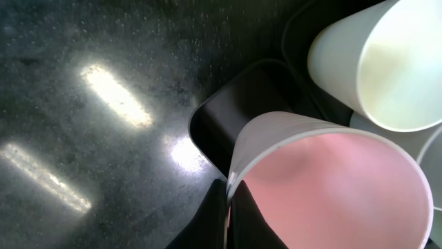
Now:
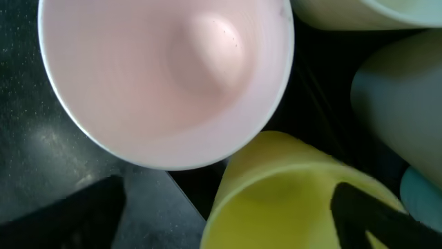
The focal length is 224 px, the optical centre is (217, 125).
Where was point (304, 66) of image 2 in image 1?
[314, 111]
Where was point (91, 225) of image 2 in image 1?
on the gripper
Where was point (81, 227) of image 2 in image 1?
on the gripper
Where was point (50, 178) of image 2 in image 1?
[131, 213]
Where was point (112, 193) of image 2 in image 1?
on the gripper
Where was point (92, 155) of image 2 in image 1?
[165, 191]
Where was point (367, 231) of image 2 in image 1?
on the gripper
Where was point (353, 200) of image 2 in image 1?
on the gripper
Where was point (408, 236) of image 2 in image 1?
on the gripper
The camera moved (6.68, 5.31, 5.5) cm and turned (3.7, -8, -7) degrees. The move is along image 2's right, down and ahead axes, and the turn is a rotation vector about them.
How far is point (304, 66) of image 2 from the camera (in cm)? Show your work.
Match in image 1: (314, 111)
Lens distortion: small
With the camera's turn undone = (314, 111) rotated by (-3.7, 8, 7) degrees = (354, 140)
Parallax in y = 140 - 66 = 74 px
Pixels from centre = 140 - 125 = 15 px
Depth = (focal length * move down - pixels from centre * move ahead) / parallax = (224 * 5.31 - 15 * 5.5) / 74 = (1189.44 - 82.5) / 74 = 1106.94 / 74 = 15.0 cm
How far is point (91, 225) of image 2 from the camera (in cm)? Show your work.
Match in image 1: it moves with the camera, so can't triangulate
Estimated depth ≈ 7.8 cm
